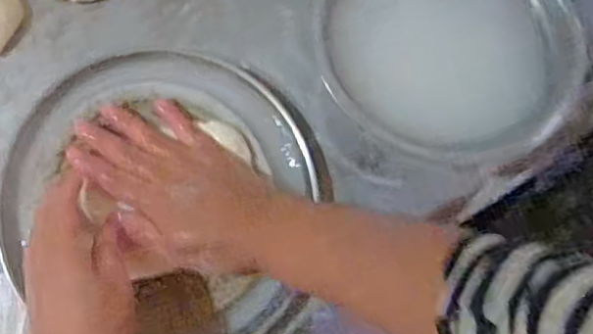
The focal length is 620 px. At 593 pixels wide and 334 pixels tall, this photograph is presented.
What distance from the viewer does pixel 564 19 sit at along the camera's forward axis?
507 millimetres

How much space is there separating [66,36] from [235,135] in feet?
0.57

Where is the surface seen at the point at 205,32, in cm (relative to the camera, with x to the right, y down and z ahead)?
(-8.0, -11.7, 52.6)

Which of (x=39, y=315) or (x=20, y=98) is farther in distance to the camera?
(x=20, y=98)

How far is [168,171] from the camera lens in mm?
445

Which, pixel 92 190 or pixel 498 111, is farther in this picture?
pixel 498 111

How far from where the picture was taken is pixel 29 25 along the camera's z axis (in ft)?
1.62

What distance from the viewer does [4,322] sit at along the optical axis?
447 millimetres

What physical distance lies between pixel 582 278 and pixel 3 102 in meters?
0.41

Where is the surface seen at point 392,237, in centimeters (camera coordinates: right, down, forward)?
(6.4, 4.9, 49.1)

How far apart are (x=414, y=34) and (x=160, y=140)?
0.750ft

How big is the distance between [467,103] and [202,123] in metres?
0.21

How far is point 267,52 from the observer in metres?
0.53

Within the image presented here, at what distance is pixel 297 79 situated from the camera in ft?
1.72

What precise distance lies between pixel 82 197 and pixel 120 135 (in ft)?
0.18

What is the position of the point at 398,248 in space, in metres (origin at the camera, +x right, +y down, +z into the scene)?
(0.068, 0.056, 0.491)

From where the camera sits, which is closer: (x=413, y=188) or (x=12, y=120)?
(x=12, y=120)

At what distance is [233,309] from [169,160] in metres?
0.12

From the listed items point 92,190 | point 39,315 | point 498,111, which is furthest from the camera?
point 498,111

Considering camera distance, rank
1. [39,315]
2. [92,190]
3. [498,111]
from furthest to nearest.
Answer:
[498,111] > [92,190] > [39,315]

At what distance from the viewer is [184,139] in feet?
1.52

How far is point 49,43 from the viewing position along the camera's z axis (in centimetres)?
49.8

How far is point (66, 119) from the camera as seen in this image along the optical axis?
468 mm
